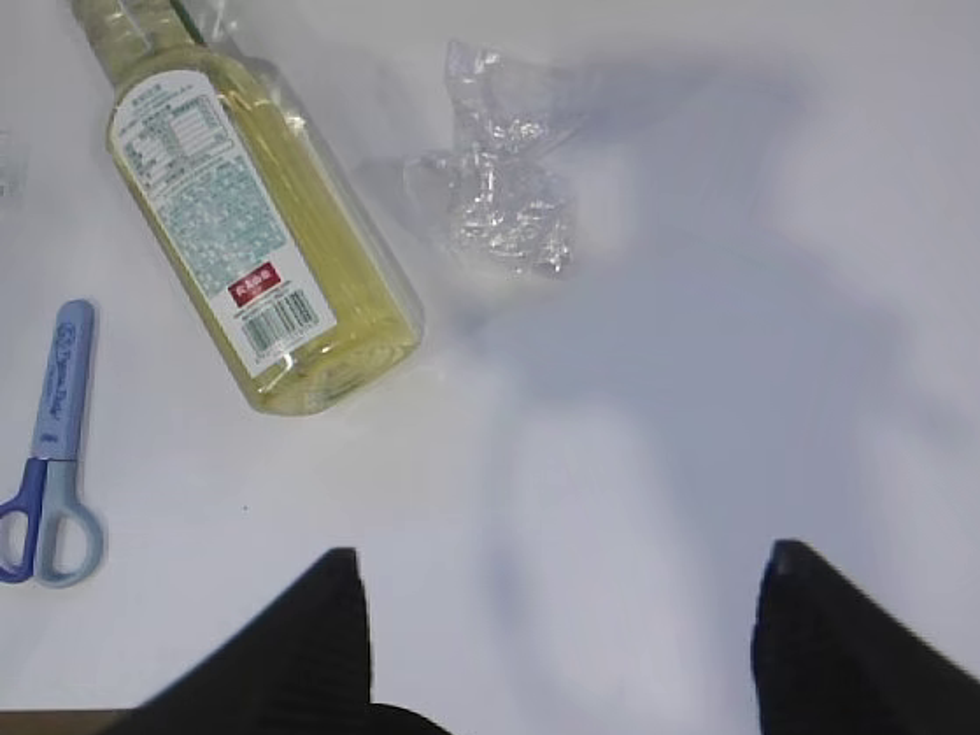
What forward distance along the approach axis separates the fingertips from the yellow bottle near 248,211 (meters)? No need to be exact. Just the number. 0.21
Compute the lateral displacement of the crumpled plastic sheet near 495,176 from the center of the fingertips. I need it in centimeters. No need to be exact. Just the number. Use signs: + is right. -2
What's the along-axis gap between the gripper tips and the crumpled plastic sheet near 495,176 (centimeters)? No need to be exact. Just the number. 26
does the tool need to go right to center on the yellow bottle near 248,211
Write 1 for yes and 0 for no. 0
